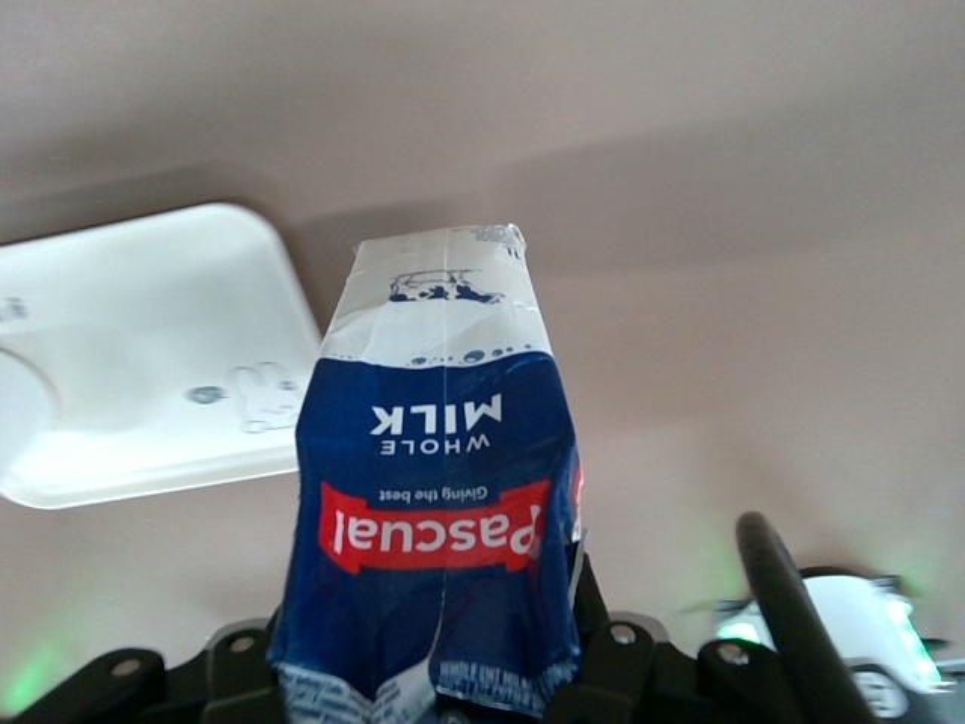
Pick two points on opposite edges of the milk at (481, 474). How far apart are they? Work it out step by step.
Real span: about 6.5 cm
Opposite edges: (300, 474), (581, 474)
Apparent span = 581 - 300 = 281 px
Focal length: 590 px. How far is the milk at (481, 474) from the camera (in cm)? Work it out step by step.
Distance from the camera = focal length * real span / apparent span = 590 * 6.5 / 281 = 13.6 cm
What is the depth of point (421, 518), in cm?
12.7
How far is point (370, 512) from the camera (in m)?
0.128
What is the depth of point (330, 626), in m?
0.111
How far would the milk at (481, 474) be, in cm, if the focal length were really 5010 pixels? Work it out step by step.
Distance from the camera = focal length * real span / apparent span = 5010 * 6.5 / 281 = 115.9 cm
